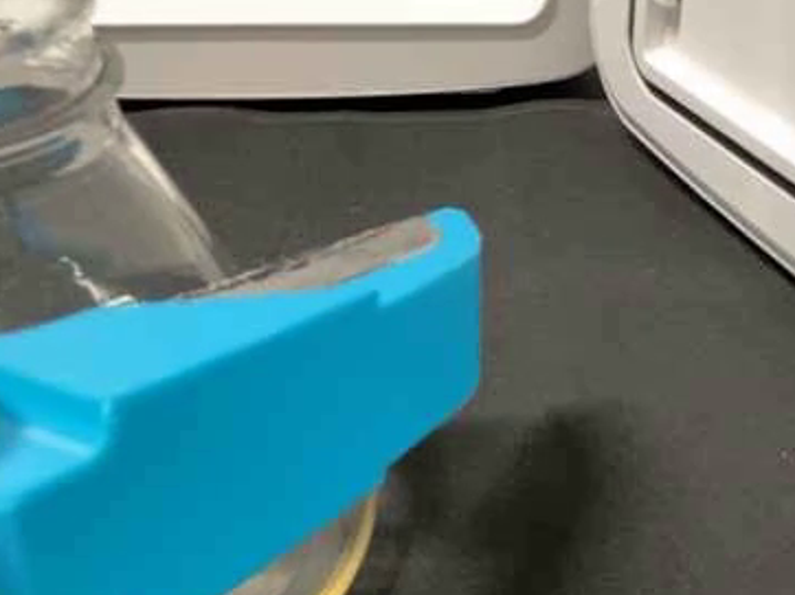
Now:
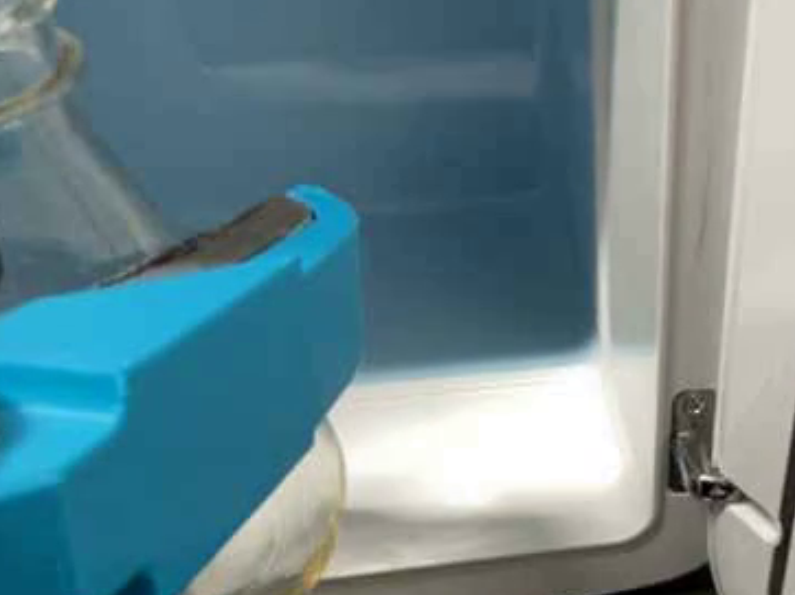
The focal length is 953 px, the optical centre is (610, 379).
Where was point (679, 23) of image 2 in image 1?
out of view
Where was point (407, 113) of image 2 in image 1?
out of view
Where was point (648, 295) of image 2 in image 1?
out of view
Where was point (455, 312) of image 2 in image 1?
out of view
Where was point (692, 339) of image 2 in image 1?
out of view
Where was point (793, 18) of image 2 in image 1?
out of view
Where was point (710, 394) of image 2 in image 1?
out of view
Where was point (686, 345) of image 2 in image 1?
out of view
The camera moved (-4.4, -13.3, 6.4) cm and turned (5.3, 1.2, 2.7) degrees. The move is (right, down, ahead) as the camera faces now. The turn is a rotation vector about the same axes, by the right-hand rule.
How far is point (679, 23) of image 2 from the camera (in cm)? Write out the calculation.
Match in image 1: out of view, so can't triangulate
Depth ≈ 19.6 cm
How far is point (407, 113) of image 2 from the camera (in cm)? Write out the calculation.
Match in image 1: out of view, so can't triangulate
Depth ≈ 38.0 cm
